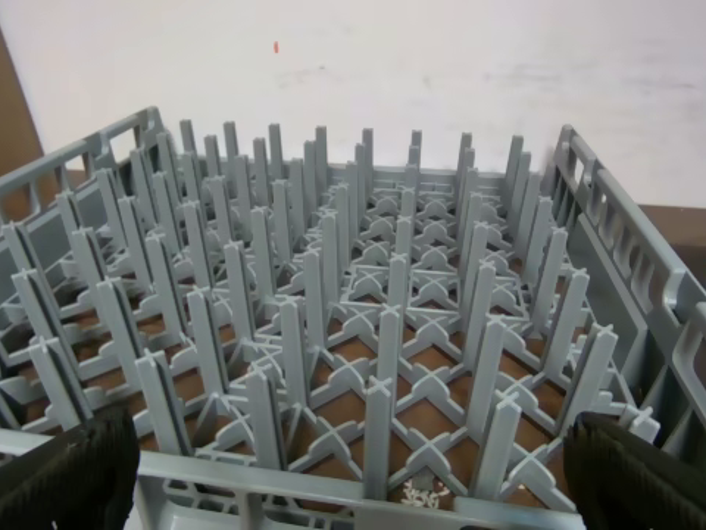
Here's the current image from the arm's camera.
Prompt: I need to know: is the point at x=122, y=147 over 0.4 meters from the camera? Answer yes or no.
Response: Yes.

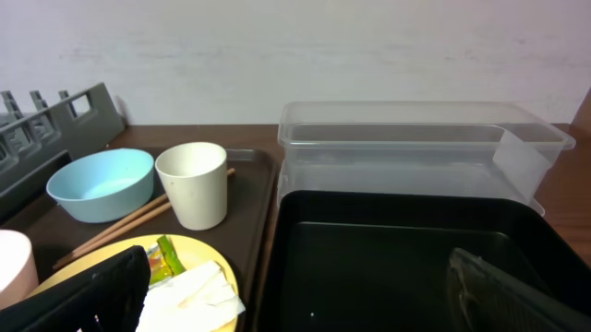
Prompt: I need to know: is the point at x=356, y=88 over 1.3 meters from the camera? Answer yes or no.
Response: No.

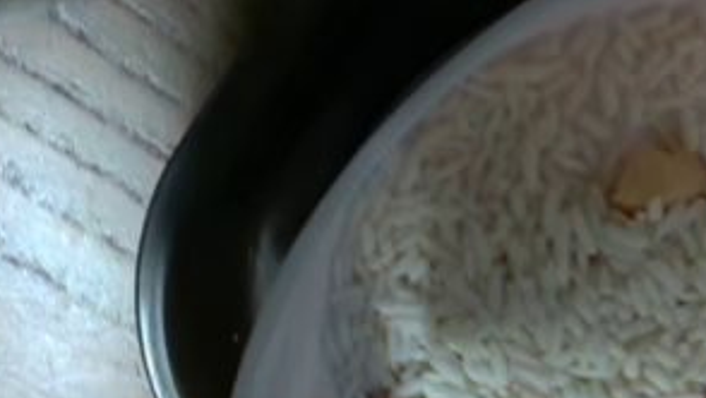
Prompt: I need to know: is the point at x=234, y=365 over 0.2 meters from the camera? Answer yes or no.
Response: No.

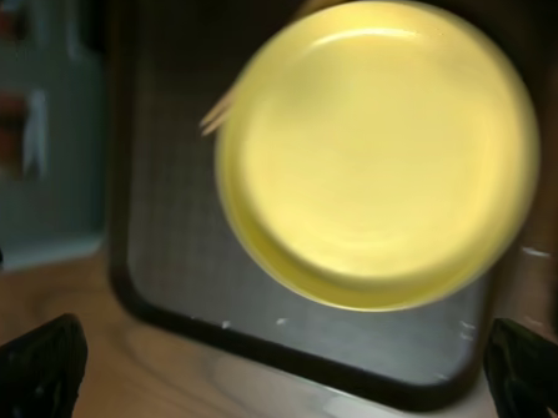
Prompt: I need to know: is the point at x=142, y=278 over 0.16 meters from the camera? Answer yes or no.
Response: Yes.

